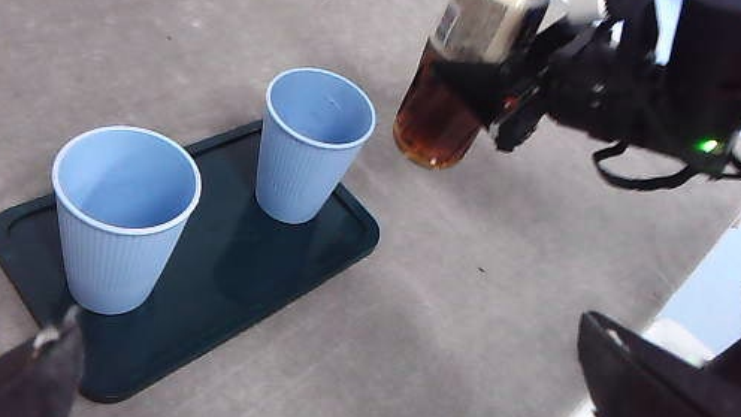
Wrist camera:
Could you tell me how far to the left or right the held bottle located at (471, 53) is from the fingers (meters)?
right 0.105

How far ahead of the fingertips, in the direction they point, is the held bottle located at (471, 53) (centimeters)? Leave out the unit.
41.5

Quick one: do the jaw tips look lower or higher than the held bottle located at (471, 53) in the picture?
lower

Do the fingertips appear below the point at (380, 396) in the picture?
no

